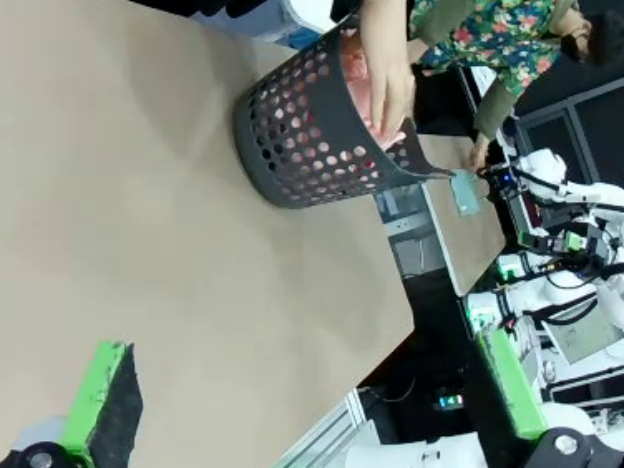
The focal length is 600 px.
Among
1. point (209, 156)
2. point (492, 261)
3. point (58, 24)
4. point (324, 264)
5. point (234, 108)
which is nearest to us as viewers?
point (58, 24)

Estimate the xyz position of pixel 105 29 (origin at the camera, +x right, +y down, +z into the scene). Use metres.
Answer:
(-0.241, -0.235, 0.642)

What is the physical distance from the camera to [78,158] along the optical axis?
56.0 cm

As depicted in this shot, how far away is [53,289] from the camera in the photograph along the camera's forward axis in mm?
491

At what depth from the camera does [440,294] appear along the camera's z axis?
6.739ft

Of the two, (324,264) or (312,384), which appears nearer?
(312,384)

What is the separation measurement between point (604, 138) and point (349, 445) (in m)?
4.275

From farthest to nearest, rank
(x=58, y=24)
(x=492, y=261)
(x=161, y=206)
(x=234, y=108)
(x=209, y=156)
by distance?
(x=492, y=261), (x=234, y=108), (x=209, y=156), (x=161, y=206), (x=58, y=24)

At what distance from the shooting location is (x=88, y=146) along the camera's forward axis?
0.575m

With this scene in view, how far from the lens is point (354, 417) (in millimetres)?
1198

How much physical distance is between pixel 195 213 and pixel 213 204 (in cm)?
4.0

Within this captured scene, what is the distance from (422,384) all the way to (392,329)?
5.602 feet

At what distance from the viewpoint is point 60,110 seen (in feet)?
1.810

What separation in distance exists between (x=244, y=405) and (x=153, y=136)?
329mm

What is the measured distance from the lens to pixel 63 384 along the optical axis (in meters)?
0.472

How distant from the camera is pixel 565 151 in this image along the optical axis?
15.394 ft

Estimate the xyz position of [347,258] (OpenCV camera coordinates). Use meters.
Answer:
(0.061, 0.042, 1.032)

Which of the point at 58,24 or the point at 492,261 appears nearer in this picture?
the point at 58,24

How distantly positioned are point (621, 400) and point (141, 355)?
5070 millimetres

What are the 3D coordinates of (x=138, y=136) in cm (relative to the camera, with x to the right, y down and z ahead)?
(-19.5, -10.7, 64.8)

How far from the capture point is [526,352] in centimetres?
257.0

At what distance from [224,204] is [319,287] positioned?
23.2cm

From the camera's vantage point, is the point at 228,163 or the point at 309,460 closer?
the point at 228,163
